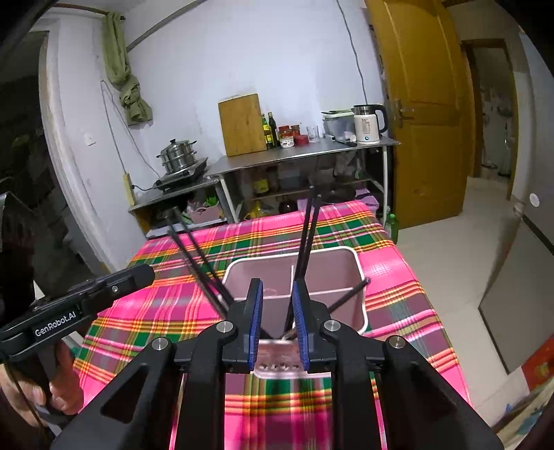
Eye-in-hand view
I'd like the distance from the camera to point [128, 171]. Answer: 126 cm from the camera.
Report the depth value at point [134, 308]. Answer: Approximately 41 cm.
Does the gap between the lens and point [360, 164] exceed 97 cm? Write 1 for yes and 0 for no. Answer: 1
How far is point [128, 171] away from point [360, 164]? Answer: About 175 cm.
